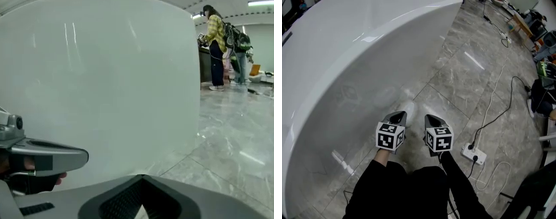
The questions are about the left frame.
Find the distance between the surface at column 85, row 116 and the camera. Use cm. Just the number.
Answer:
21.2
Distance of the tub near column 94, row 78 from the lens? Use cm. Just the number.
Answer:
21.0
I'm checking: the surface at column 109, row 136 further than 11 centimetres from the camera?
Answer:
Yes.
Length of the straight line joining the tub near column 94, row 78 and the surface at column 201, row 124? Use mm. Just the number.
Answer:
614
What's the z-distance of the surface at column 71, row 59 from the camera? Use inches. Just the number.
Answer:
7.1
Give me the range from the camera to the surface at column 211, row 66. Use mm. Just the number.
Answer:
1392
